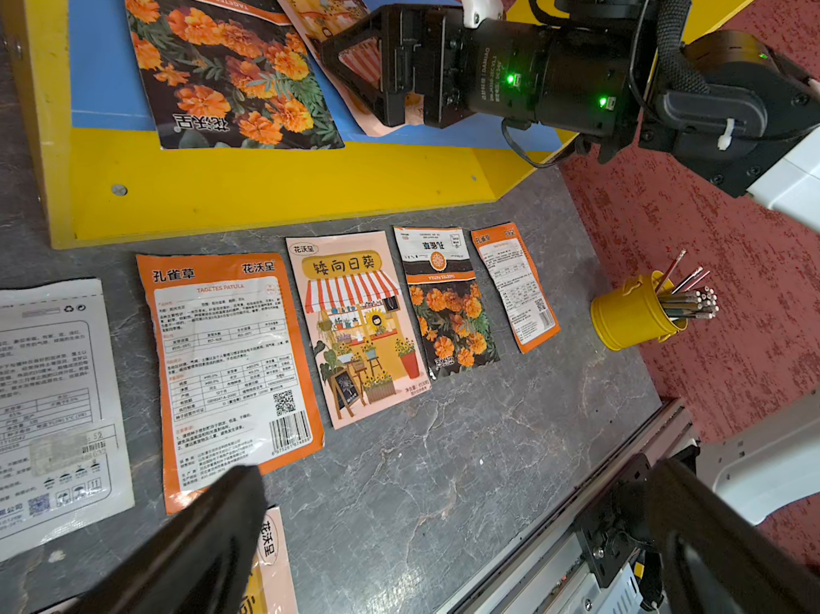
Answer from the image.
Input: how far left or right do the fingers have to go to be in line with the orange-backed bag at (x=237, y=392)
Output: 6.6 inches left.
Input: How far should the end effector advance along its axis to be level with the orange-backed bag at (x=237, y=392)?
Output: 6.7 inches.
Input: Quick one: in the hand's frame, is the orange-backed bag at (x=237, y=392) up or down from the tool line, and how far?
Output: 5.6 inches down.
